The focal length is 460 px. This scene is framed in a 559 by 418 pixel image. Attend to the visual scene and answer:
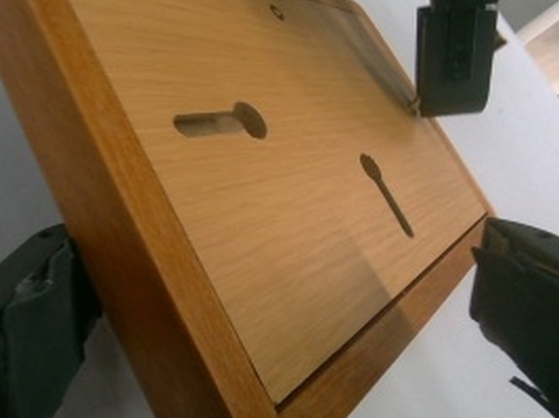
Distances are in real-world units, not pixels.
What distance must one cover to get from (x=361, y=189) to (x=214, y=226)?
0.058 metres

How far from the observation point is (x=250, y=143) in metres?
0.093

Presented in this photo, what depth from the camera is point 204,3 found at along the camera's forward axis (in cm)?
10.4

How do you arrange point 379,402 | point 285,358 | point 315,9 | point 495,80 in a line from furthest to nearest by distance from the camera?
1. point 495,80
2. point 315,9
3. point 379,402
4. point 285,358

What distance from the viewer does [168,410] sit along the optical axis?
6.9cm

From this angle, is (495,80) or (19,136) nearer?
(19,136)

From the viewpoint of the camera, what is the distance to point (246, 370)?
6.6 cm

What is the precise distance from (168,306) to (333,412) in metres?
0.033

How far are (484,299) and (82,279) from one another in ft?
0.248

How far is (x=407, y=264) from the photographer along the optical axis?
12.8cm

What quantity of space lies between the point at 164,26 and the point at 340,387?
7.6 cm

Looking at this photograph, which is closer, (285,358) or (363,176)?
(285,358)

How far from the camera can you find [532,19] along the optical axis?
5.121 ft

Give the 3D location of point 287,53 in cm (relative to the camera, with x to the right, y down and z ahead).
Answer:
(0.2, -4.4, 13.0)

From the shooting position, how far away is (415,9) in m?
0.301

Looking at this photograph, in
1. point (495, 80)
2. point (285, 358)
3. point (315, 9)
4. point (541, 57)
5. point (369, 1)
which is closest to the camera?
point (285, 358)

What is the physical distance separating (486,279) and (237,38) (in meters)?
0.075

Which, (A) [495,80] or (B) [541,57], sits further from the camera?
(B) [541,57]

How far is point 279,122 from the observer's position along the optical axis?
104 mm

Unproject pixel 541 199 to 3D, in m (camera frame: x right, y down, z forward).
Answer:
(0.158, -0.006, 0.286)

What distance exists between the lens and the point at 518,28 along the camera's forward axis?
158.4cm

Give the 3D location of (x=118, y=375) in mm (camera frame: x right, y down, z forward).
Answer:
(-38, 39, 104)
